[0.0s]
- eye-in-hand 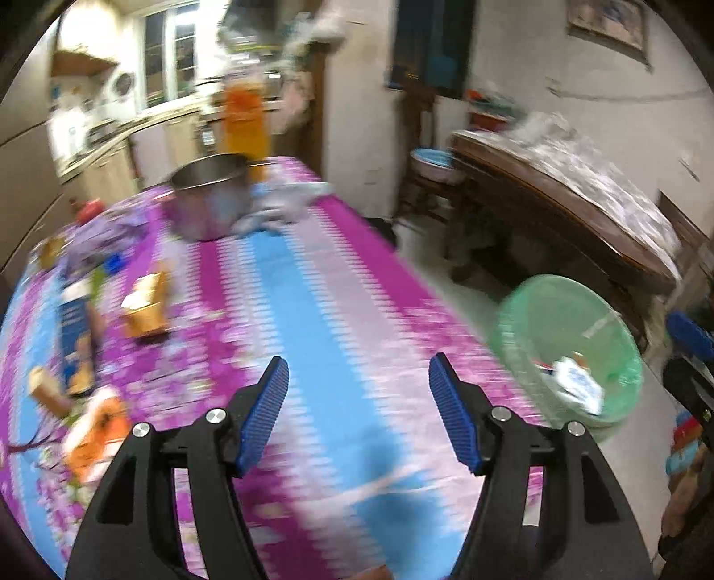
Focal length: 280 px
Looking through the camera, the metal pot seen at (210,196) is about 29.6 centimeters away.
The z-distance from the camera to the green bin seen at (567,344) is 36.1 centimeters.
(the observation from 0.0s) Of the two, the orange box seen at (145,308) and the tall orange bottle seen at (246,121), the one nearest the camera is the orange box.
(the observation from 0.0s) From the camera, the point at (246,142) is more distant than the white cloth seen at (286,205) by 5.9 centimeters.
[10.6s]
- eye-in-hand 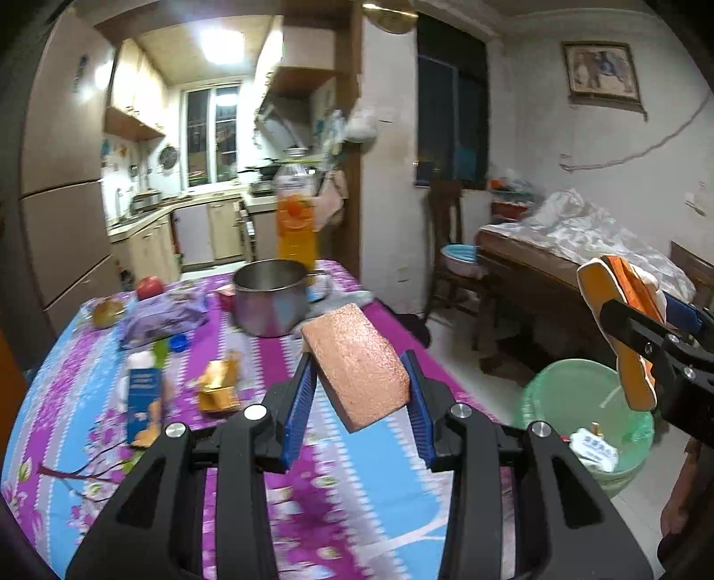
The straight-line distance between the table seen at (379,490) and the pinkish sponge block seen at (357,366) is 19.2 centimeters.
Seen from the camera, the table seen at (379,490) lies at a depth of 21.0 centimeters.
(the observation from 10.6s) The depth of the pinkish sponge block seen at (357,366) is 10.2 centimeters.
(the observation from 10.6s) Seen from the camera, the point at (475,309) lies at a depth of 183.9 centimeters.
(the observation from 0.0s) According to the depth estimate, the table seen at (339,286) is 29.5 centimeters from the camera.
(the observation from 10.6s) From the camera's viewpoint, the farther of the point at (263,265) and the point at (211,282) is the point at (211,282).
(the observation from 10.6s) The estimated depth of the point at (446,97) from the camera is 145.7 centimeters.
